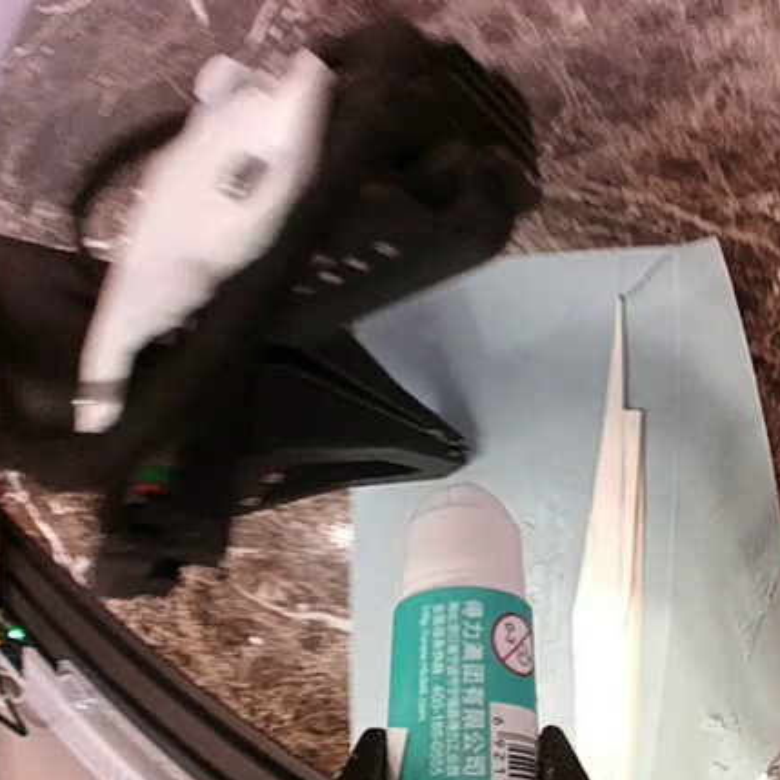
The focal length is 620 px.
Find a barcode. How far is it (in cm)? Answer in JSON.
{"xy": [515, 726], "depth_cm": 8.1}
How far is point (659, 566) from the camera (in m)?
0.17
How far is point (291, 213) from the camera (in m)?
0.07
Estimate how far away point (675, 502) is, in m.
0.17
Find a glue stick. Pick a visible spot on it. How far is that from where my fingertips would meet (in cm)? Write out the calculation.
Where the fingertips would meet: pixel (461, 753), depth ≈ 9.4 cm
Glue stick: pixel (462, 713), depth ≈ 8.0 cm
Forward = object depth - fingertip depth = 8.0 - 9.4 = -1.4 cm
Right of the fingertips ≈ 0.0 cm
Down from the fingertips ≈ -1.4 cm
Total distance = √(forward² + right² + down²) = √((-1.4)² + 0.0² + (-1.4)²) = 2.0 cm
